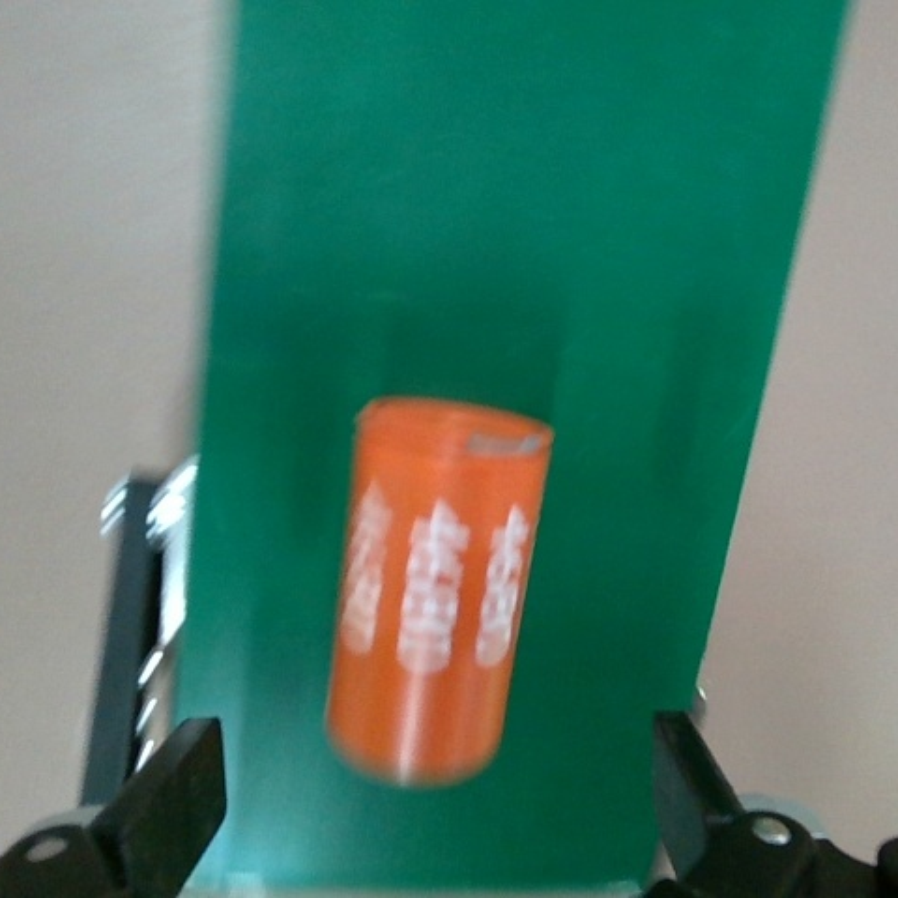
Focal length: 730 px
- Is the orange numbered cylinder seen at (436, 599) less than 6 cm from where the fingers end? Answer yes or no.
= yes
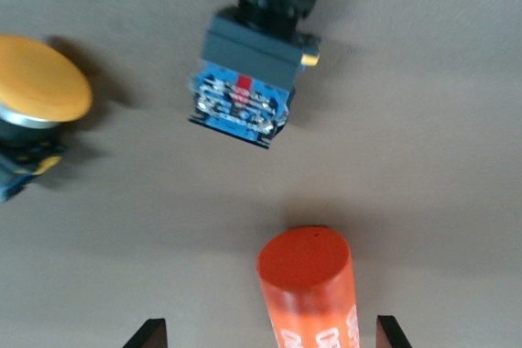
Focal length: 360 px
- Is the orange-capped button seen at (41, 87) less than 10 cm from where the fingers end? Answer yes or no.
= no
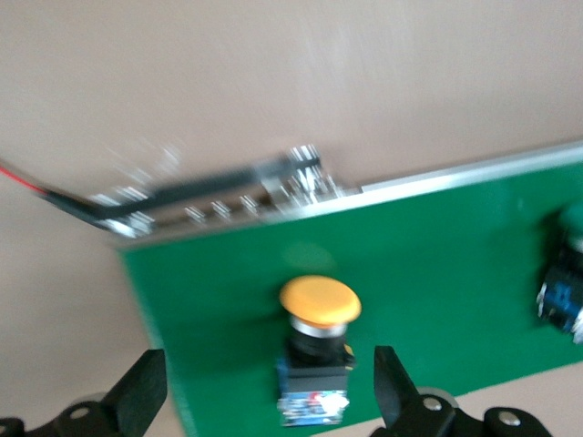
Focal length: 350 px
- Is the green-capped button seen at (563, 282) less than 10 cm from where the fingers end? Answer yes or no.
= no
